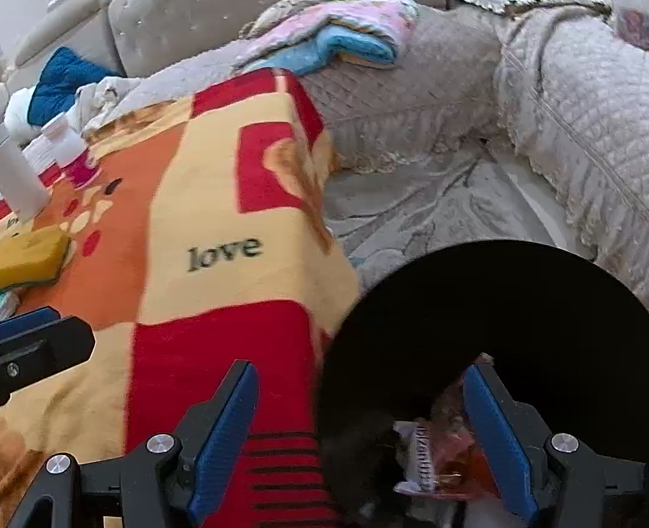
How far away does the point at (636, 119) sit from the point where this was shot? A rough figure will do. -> I'd say 0.45m.
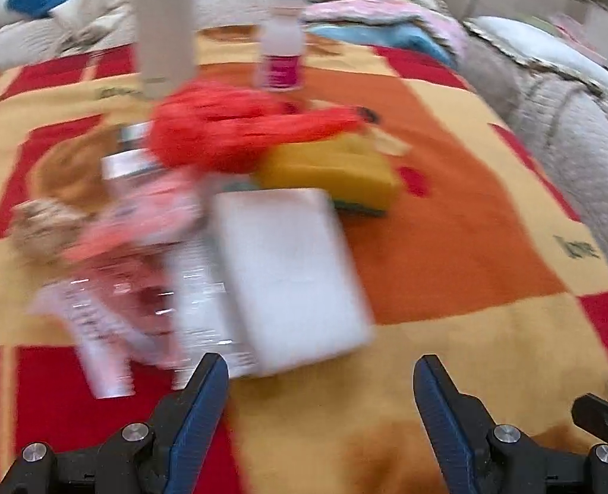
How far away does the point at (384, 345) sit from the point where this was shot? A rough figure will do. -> I'd say 0.19m.
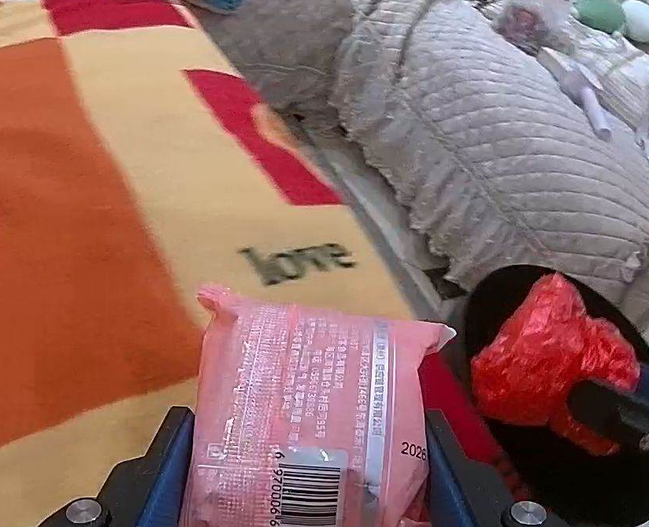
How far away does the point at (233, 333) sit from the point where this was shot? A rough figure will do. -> I'd say 0.12m.
